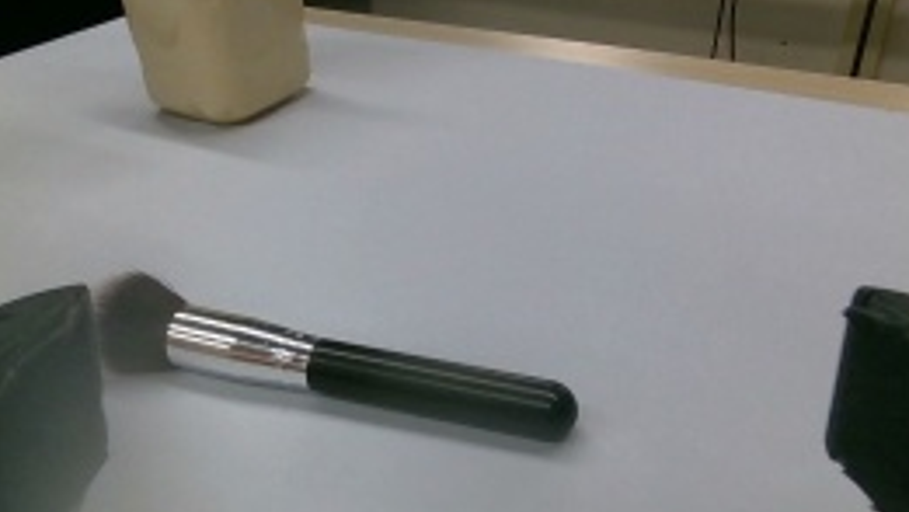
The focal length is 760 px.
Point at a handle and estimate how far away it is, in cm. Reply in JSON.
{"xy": [503, 402], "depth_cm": 21.4}
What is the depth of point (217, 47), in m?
0.405
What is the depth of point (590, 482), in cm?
20.3
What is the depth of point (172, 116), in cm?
45.9
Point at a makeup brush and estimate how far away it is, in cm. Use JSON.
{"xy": [165, 332], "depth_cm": 24.7}
